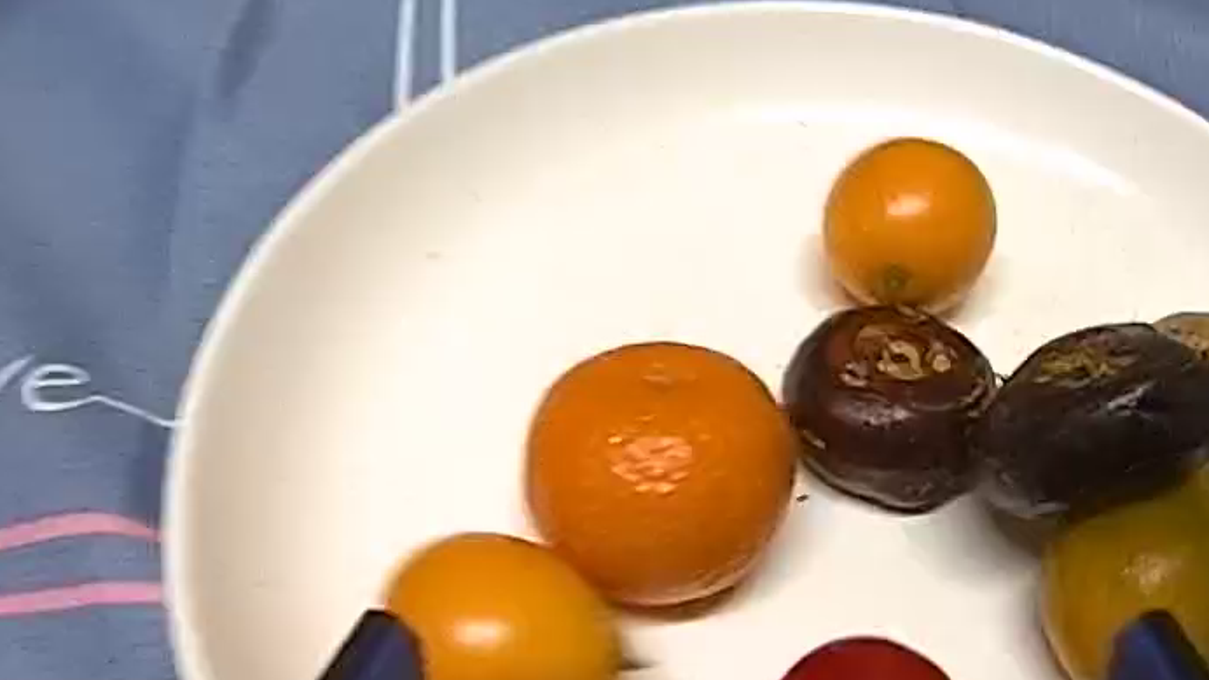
Is a finger opening of 3 inches wide enough for the mandarin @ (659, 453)? Reply YES or NO.
=> YES
In this photo, which way must the mandarin travel vertically to reach the orange-yellow tomato @ (514, 635): up or down?
=> down
